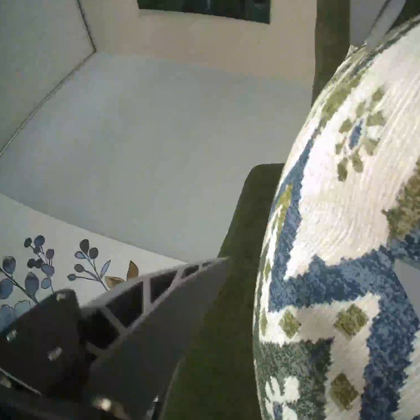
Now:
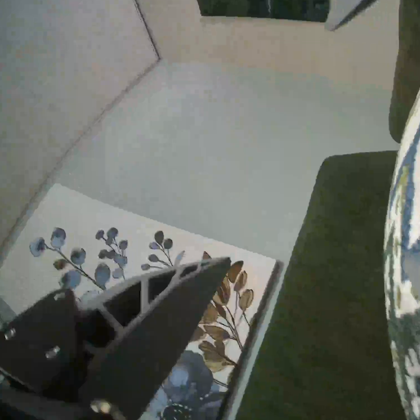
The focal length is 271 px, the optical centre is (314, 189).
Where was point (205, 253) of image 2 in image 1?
[131, 262]
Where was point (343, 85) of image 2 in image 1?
[283, 87]
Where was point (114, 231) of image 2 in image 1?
[41, 238]
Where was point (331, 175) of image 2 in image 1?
[256, 186]
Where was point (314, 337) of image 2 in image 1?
[227, 352]
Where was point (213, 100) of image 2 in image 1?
[146, 97]
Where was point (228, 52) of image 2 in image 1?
[165, 46]
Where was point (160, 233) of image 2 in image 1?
[86, 241]
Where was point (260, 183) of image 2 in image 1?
[191, 188]
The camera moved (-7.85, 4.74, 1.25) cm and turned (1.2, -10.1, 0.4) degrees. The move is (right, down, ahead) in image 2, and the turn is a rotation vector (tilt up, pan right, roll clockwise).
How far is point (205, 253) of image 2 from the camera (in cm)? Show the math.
Match in image 1: (131, 262)
Lens distortion: too large to triangulate
Estimated depth ≈ 98.9 cm
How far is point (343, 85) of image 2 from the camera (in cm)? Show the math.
Match in image 1: (283, 87)
Lens distortion: small
Without the rotation = (283, 87) rotated by (-1.2, 10.1, -0.4) degrees = (330, 94)
Disparity in x = 330 - 343 = -13 px
Pixels from centre = 330 - 314 = 16 px
Depth = (focal length * move right - pixels from centre * move ahead) / disparity = (271 * (-7.85) - 16 * 1.25) / (-13) = (-2127.35 - 20) / (-13) = -2147.35 / (-13) = 165.2 cm
